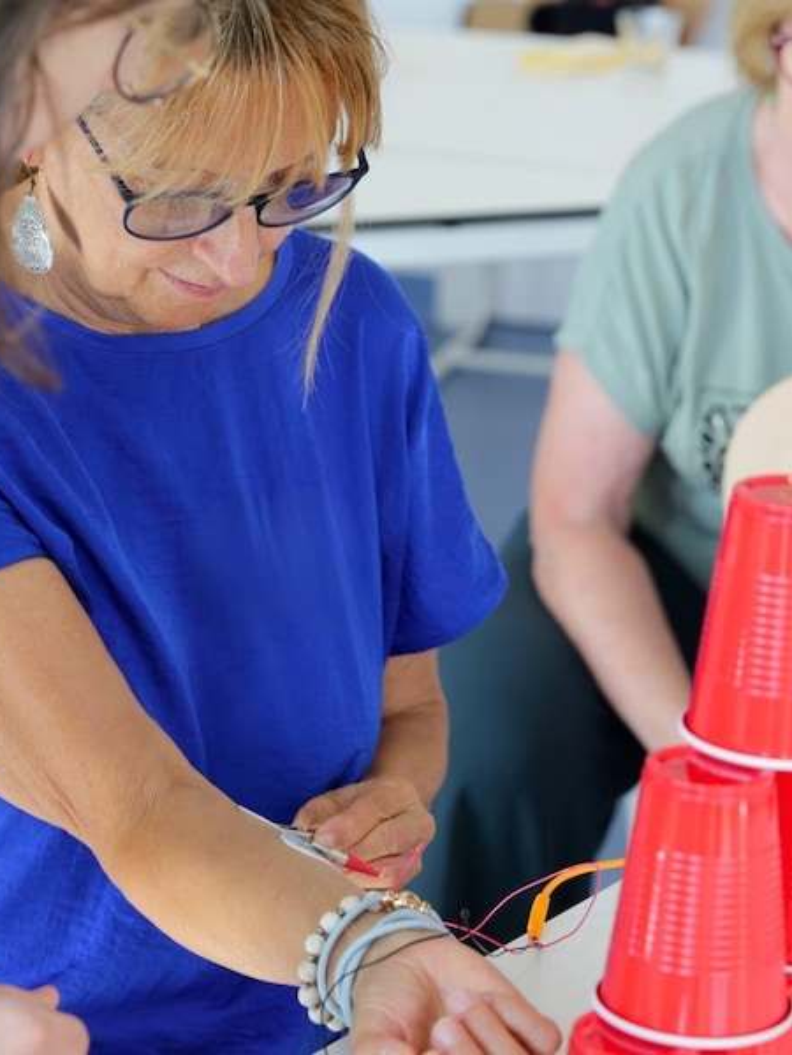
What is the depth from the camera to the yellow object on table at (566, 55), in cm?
389.0
